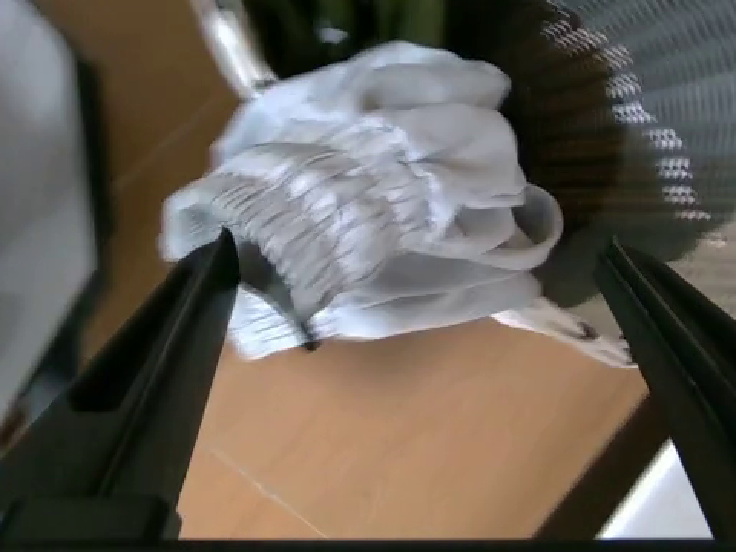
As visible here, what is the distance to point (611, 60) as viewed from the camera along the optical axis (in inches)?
21.37

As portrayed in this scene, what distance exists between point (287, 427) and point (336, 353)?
0.118 m

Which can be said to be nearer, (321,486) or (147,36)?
(147,36)

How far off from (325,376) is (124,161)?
13.96 inches

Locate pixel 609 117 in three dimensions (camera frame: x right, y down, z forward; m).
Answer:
(0.286, -0.187, 0.574)

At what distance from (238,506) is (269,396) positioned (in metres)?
0.161

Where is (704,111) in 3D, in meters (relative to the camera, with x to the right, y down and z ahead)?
(0.346, -0.169, 0.493)

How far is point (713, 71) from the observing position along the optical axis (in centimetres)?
47.5

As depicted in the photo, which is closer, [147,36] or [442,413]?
[147,36]

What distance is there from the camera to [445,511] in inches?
30.14

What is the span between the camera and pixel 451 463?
0.752 m

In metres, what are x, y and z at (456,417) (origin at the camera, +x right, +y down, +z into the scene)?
(0.133, 0.212, 0.738)

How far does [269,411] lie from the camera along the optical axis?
25.83 inches

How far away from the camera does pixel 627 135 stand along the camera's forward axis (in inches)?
22.22

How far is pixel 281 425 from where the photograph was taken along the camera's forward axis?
2.179 ft

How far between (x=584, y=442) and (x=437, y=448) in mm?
269

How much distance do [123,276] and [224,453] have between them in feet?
0.849

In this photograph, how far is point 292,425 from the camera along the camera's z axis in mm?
668

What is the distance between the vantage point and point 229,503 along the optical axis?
26.20 inches

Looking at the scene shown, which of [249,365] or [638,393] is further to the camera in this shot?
[638,393]

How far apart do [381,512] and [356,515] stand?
3.8cm
